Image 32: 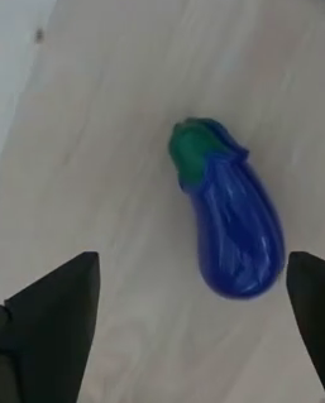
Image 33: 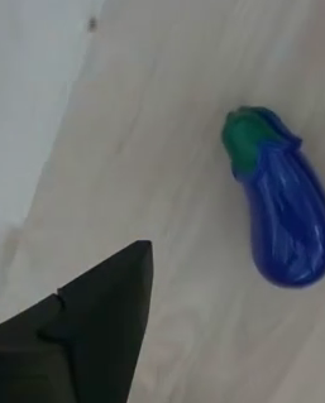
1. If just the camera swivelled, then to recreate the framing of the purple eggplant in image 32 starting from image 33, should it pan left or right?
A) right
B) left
A
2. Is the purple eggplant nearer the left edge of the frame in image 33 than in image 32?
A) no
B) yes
A
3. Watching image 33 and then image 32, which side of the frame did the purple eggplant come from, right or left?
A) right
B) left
A
